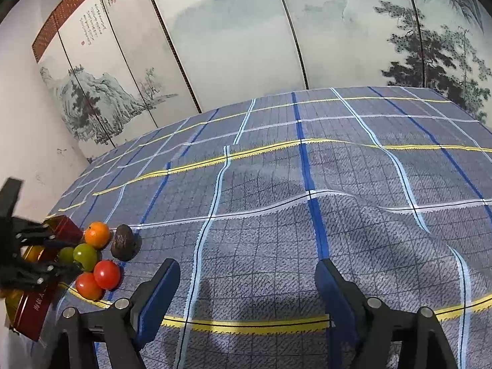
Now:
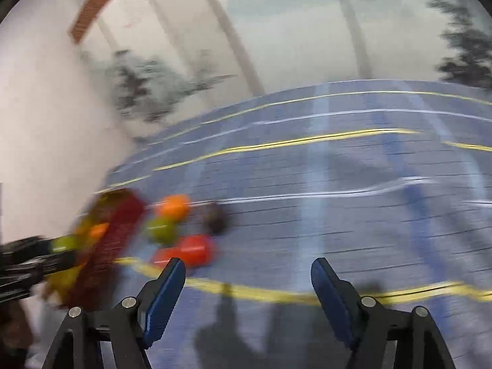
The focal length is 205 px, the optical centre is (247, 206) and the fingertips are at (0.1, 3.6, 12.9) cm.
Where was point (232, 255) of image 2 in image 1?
[135, 280]
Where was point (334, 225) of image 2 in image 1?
[230, 247]
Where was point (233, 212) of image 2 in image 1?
[143, 237]
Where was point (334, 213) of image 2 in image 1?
[232, 235]
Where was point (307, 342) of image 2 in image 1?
out of view
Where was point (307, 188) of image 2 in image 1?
[213, 210]
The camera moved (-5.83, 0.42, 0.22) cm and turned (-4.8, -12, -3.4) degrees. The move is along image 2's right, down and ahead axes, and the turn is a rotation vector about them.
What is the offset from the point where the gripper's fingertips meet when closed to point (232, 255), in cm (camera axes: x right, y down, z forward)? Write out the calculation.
Match in image 1: (135, 280)
Lens distortion: too large to triangulate
Estimated depth ≈ 19.4 cm
Right of the camera ≈ -1.4 cm
Down from the camera ≈ 4.8 cm
Offset = (right, down, depth) − fingertips = (-1.4, 4.8, 19.4) − (0.1, 3.6, 12.9) = (-1.5, 1.2, 6.5) cm
Is that point where the fingertips would close? no
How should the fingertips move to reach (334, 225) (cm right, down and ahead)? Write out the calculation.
Match in image 1: (230, 247)
Lens distortion: too large to triangulate
Estimated depth ≈ 17.0 cm
Right of the camera ≈ 7.8 cm
Down from the camera ≈ 1.7 cm
Offset = (right, down, depth) − fingertips = (7.8, 1.7, 17.0) − (0.1, 3.6, 12.9) = (7.7, -1.9, 4.1) cm
Is that point where the fingertips would close? no
